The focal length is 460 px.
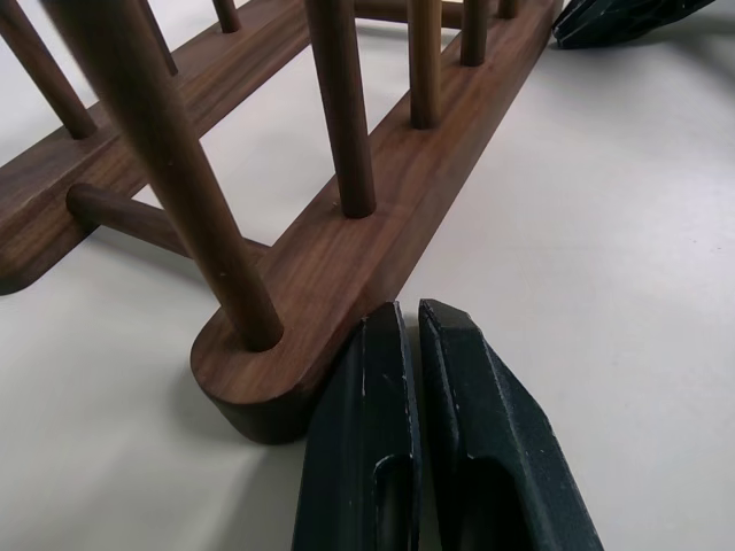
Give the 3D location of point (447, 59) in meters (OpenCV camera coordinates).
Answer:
(0.025, -0.070, 0.145)

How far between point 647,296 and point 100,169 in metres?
0.152

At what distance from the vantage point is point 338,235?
98 mm

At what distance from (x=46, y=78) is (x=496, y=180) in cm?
13.0

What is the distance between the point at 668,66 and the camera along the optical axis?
0.163 m

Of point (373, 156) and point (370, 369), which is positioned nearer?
point (370, 369)

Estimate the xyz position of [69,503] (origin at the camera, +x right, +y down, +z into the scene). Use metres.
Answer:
(-0.056, 0.042, 0.084)

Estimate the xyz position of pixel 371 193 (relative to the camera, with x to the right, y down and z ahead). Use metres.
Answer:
(0.001, -0.018, 0.098)

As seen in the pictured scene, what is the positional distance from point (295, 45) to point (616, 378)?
180 mm

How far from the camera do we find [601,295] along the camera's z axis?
0.104 meters

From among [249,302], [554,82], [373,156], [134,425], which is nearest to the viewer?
[249,302]

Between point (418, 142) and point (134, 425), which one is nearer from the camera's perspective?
point (134, 425)

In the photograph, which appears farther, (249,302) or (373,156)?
(373,156)

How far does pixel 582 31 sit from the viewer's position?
17.3 centimetres

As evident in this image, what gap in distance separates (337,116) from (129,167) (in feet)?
0.301

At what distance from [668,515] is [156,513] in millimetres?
89

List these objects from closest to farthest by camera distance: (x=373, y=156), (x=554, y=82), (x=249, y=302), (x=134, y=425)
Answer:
(x=249, y=302)
(x=134, y=425)
(x=373, y=156)
(x=554, y=82)

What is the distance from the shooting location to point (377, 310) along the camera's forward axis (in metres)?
0.094

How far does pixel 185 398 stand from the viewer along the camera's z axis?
3.80 inches

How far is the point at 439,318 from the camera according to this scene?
8.9 cm

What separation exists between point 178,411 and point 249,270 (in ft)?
0.145

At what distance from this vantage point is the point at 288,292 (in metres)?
0.089

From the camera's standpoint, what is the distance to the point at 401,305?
10.7 cm
